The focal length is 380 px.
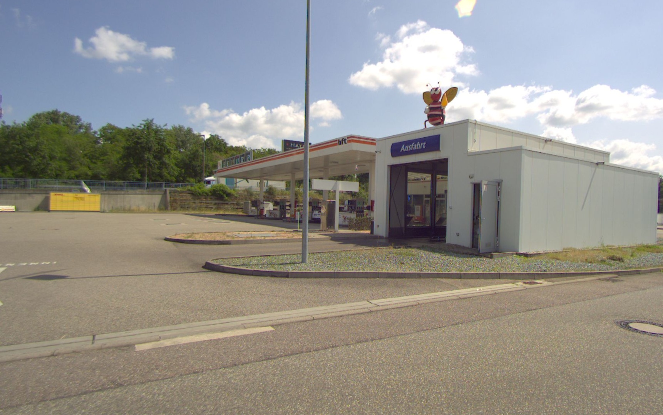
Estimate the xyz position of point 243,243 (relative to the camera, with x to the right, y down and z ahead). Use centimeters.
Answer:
(-303, 118, 1320)

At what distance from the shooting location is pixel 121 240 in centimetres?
1289

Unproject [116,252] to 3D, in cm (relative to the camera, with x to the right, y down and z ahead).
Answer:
(-595, 119, 1080)

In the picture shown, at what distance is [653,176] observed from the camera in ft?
57.7

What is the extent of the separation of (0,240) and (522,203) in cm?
1615

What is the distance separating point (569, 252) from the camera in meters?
11.7

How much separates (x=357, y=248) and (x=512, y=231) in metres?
5.10

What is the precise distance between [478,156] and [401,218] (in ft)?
21.5

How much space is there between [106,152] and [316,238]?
7211 centimetres

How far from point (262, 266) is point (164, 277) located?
191 centimetres

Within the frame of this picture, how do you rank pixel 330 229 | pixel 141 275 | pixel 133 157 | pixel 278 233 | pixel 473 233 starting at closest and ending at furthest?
pixel 141 275 < pixel 473 233 < pixel 278 233 < pixel 330 229 < pixel 133 157

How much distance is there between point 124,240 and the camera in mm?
12950

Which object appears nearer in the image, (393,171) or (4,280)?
(4,280)

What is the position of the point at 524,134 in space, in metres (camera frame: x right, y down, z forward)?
(8.03, -2.89, 15.40)

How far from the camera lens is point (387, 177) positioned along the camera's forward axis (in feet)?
57.0

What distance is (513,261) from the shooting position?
9.98m

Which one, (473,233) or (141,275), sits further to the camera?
(473,233)

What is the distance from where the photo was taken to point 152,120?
5032 centimetres

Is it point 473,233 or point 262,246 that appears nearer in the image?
point 262,246

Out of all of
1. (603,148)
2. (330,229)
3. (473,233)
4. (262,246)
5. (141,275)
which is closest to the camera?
(141,275)

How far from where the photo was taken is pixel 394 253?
1044 centimetres

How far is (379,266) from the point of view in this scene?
870 centimetres

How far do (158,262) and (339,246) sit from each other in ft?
18.2
